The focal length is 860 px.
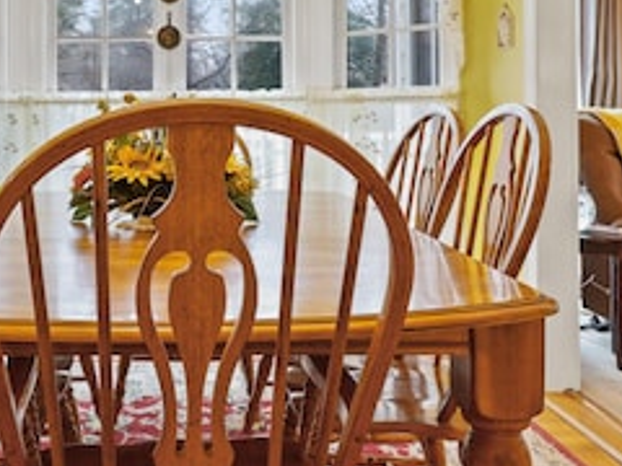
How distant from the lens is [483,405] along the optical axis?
1.31 meters

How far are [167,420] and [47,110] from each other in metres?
3.36

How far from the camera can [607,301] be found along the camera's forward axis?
4191 millimetres

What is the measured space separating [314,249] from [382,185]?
69cm

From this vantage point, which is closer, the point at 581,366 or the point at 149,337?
the point at 149,337

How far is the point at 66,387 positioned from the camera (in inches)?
75.9

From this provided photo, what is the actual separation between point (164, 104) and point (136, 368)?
2706mm

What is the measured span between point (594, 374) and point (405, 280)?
2831 mm

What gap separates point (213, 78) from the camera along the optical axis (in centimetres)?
431

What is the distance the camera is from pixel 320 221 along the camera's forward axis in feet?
6.83

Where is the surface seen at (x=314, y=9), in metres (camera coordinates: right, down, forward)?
(0.01, -1.12, 4.25)

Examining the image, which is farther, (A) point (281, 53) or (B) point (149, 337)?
(A) point (281, 53)

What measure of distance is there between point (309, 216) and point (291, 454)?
872mm

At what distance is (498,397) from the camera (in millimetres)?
1309

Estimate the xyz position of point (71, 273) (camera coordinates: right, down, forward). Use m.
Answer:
(-0.39, 0.07, 1.39)

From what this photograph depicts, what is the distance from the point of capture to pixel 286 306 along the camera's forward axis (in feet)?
3.38

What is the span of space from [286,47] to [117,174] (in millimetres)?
2576

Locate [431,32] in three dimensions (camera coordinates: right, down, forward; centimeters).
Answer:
(54, -93, 400)

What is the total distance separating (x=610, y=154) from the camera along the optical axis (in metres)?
4.07

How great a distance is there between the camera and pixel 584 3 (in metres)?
5.05
